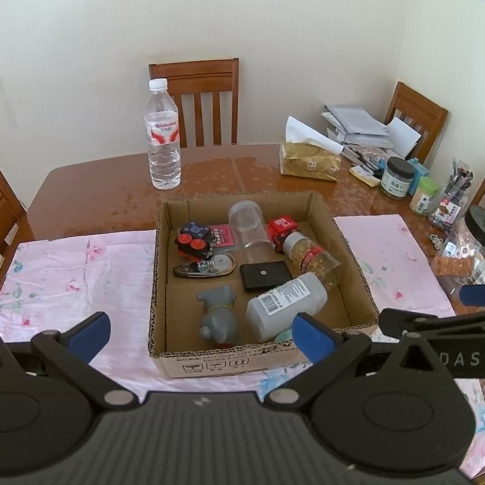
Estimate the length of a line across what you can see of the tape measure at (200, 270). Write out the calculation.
True size ≈ 7.9 cm
Opposite edges: (179, 277), (233, 260)
Apparent size = √((233 − 179)² + (277 − 260)²) = 57 px
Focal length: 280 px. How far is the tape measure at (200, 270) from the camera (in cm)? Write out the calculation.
Depth = focal length × true size / apparent size = 280 × 7.9 / 57 = 38.8 cm
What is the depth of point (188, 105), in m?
1.140
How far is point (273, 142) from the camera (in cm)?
136.6
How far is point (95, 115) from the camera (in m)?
1.155
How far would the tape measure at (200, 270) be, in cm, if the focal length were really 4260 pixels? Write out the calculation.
Depth = focal length × true size / apparent size = 4260 × 7.9 / 57 = 590.4 cm
